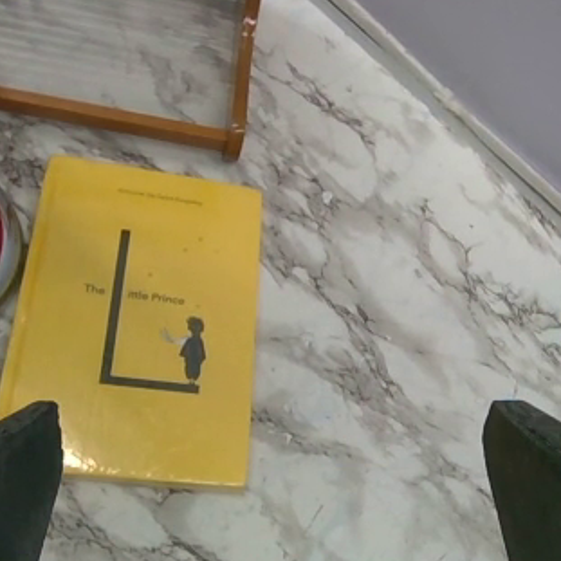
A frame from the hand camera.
Q1. Before I do anything, I need to know how wide the yellow book near (141, 323) is.
A) 26.9 centimetres
B) 14.8 centimetres
C) 49.1 centimetres
A1. B

Q2. If I'm looking through this camera, how far away is the yellow book near (141, 323)?
A) 30.3 centimetres
B) 44.7 centimetres
A2. B

Q3. how far apart the marble table near (484, 305) and the yellow book near (141, 323)
A) 38.2 centimetres
B) 56.5 centimetres
C) 25.8 centimetres
D) 83.7 centimetres
A3. C

Q4. How far is the marble table near (484, 305) from where the picture was taken?
A) 54.2 centimetres
B) 76.1 centimetres
A4. A

